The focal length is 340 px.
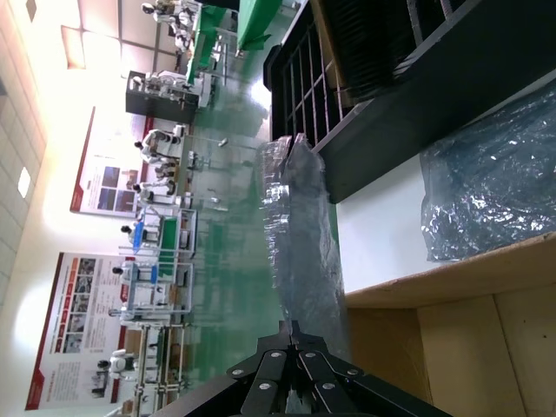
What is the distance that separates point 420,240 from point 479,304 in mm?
116

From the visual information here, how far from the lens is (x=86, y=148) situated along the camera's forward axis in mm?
6932

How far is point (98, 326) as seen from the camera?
6.193 metres

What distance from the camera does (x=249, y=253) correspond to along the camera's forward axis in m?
3.554

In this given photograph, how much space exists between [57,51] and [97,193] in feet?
9.791

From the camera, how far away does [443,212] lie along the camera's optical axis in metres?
0.449

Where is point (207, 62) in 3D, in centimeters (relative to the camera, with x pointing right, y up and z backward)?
(-112.2, 235.7, -556.2)

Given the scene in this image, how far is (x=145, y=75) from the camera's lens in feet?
22.289

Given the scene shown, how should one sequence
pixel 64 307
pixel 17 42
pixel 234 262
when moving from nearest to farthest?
pixel 234 262
pixel 17 42
pixel 64 307

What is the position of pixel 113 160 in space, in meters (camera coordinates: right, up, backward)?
(-3.363, 0.965, -7.031)

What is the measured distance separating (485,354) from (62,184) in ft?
25.241

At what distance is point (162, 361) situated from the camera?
5461mm

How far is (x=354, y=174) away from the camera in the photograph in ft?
1.835

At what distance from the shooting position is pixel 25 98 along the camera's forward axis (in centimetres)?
580.3

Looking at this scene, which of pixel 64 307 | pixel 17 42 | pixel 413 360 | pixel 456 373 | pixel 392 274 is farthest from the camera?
pixel 64 307

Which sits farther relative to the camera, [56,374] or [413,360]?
[56,374]

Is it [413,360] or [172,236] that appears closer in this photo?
[413,360]

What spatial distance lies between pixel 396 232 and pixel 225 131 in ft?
16.283

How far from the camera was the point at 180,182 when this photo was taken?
4.719m

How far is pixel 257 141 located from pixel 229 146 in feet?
4.025

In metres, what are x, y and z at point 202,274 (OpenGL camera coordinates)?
(-1.156, -1.067, -5.413)

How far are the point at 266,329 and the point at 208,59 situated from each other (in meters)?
4.365

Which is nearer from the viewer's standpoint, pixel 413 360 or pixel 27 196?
pixel 413 360
